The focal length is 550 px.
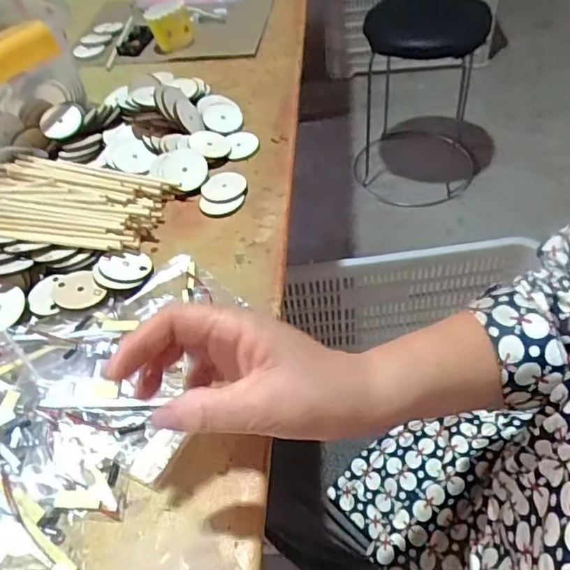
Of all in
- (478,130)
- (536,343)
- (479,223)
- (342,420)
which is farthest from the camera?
(478,130)

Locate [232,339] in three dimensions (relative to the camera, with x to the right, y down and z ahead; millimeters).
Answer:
(-27, 28, 280)

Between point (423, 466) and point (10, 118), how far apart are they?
0.551 m

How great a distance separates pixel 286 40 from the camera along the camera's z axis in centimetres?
69.8

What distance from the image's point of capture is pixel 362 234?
4.744ft

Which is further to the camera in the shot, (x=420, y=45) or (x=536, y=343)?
(x=420, y=45)

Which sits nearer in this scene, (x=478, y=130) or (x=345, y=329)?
(x=345, y=329)

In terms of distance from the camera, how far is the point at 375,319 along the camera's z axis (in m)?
1.141

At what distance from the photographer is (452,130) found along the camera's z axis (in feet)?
5.739

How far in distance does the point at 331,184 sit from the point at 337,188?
0.021m

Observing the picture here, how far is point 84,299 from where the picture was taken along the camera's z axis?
0.441 m

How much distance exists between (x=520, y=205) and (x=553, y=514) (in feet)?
4.521

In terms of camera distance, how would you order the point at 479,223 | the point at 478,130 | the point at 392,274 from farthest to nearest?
1. the point at 478,130
2. the point at 479,223
3. the point at 392,274

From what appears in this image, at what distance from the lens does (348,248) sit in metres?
1.401

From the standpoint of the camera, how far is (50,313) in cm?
44.4

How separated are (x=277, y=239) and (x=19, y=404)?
0.239m

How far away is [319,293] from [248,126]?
51.7 cm

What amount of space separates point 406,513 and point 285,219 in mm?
284

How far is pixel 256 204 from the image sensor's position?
1.689ft

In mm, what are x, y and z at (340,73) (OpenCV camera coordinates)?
(203, -771, 1996)

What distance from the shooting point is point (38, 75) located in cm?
57.5

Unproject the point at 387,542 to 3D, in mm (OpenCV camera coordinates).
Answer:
(89, 224, 477)

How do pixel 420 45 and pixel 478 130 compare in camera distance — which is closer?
pixel 420 45
